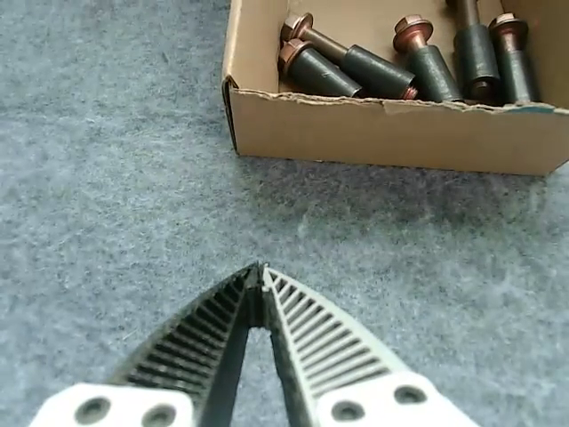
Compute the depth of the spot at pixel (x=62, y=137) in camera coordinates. Approx. 189 mm
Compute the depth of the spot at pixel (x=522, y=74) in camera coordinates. Approx. 193 mm
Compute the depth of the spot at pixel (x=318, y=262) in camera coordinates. Approx. 171 mm
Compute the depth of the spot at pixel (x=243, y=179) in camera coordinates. Approx. 184 mm
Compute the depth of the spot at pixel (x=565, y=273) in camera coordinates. Approx. 173 mm
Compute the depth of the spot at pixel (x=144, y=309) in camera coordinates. Approx. 161 mm
